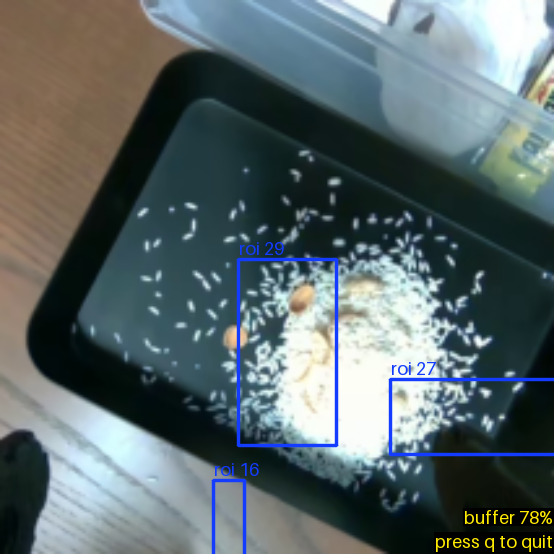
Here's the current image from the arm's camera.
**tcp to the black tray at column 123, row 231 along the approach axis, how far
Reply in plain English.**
20 cm forward.

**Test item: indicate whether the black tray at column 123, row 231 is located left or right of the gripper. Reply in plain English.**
Left!

